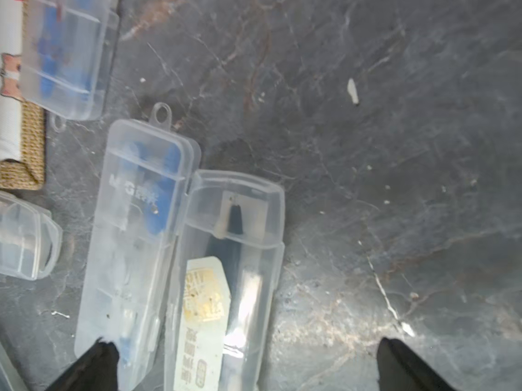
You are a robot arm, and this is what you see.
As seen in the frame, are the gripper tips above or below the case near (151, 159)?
below
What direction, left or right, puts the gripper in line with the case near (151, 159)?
left
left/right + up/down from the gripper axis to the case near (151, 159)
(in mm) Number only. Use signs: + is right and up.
-44, 35
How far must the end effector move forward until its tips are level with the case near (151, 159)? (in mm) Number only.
63
